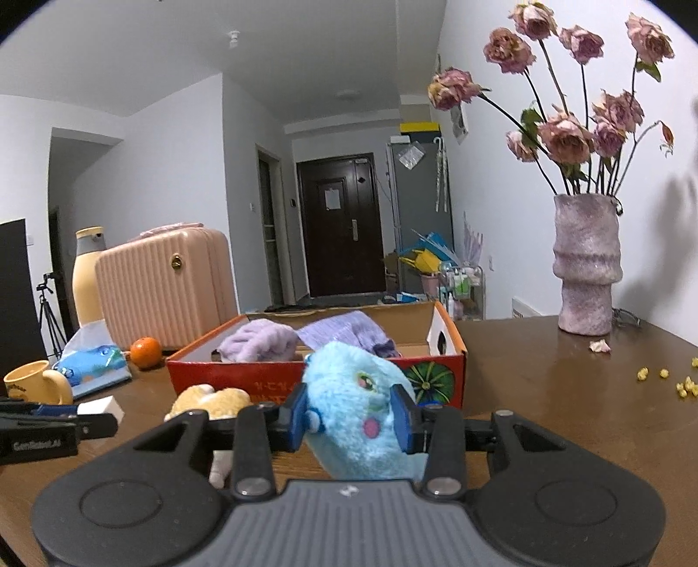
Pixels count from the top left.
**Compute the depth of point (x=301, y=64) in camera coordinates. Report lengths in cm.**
247.0 cm

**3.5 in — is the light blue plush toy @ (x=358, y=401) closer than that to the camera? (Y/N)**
N

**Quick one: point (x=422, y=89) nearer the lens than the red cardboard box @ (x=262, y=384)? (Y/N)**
N

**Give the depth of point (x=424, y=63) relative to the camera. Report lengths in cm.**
233.0 cm

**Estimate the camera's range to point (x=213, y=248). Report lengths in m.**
0.577 m

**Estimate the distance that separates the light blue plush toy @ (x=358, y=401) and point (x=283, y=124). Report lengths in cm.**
498.8 cm

